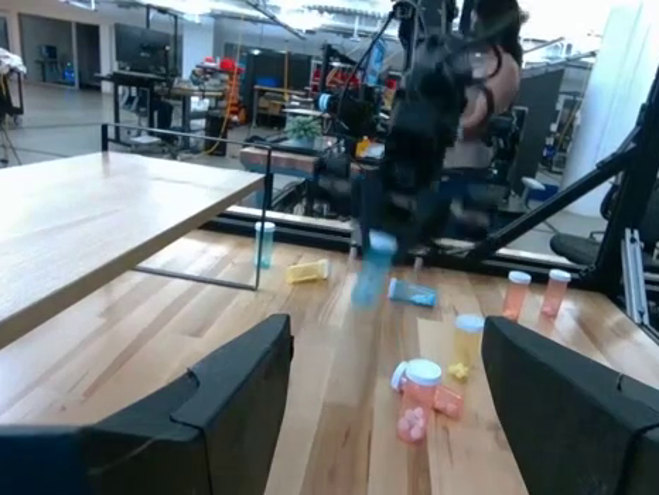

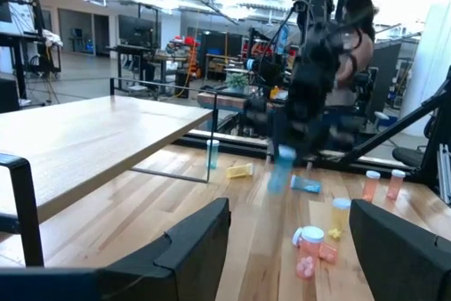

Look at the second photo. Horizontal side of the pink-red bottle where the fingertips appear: left
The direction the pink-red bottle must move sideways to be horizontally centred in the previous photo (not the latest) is left.
